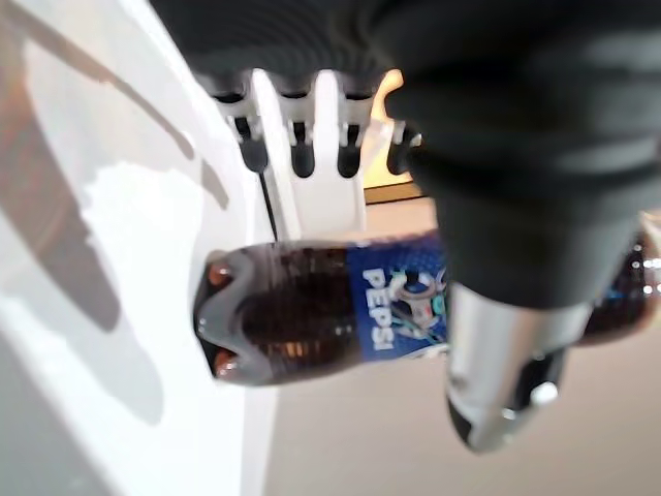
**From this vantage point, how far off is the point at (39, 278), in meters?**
The camera is separated from the point at (39, 278) by 0.062 meters.

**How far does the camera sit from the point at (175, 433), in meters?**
The z-distance from the camera to the point at (175, 433) is 0.107 meters.

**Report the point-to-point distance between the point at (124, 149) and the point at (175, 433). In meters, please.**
The real-world distance between the point at (124, 149) and the point at (175, 433) is approximately 0.090 meters.

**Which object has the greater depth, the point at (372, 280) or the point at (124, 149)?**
Seen from the camera, of the point at (372, 280) and the point at (124, 149) the further one is the point at (372, 280).

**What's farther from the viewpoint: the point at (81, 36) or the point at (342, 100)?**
Ranking the point at (81, 36) and the point at (342, 100) by depth, the farther comes out as the point at (342, 100).

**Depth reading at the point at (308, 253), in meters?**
The camera sees the point at (308, 253) at a depth of 0.127 meters.

